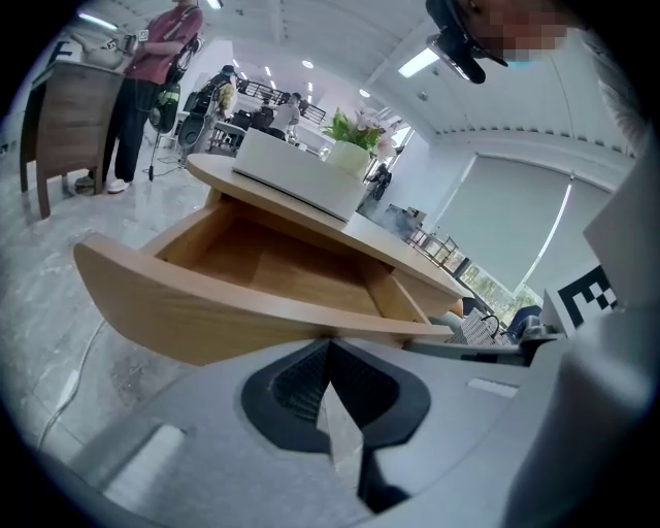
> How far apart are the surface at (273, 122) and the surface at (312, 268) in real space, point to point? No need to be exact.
3499 millimetres
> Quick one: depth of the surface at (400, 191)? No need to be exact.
3410 millimetres
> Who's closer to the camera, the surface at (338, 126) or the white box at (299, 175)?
the white box at (299, 175)
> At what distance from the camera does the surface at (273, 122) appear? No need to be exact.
2288 millimetres
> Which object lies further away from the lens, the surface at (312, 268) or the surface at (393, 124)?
the surface at (393, 124)
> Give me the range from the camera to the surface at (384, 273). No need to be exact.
322 millimetres
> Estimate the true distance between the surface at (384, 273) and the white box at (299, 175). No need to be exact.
257 millimetres
